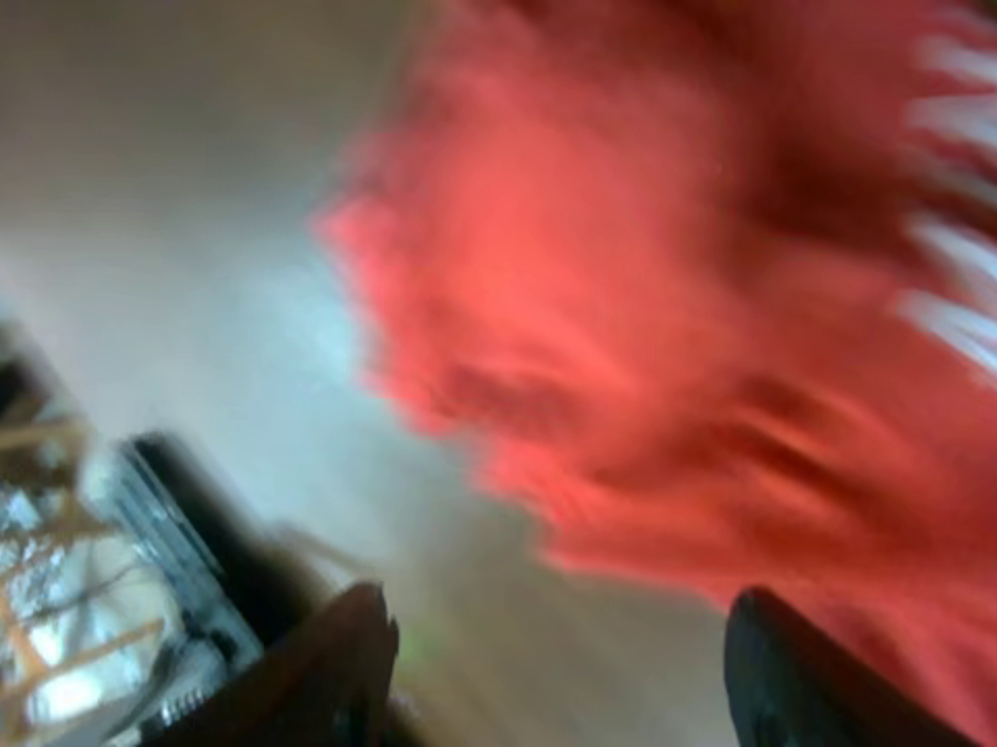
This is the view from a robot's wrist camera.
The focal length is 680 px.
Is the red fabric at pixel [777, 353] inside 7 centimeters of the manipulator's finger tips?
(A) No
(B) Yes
(A)
